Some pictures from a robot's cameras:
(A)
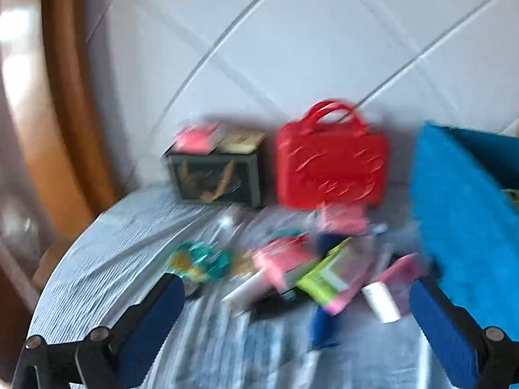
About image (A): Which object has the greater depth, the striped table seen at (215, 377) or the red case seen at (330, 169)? the red case
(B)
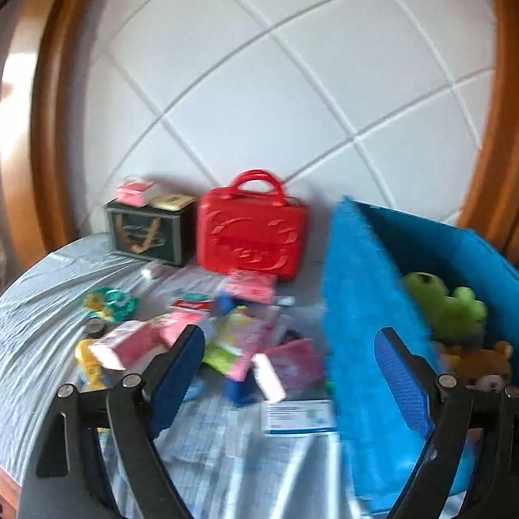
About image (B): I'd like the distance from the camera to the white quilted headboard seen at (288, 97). 0.607 meters
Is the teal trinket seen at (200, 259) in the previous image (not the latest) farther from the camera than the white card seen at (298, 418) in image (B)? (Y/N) Y
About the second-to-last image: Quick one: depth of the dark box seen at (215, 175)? 0.730 meters
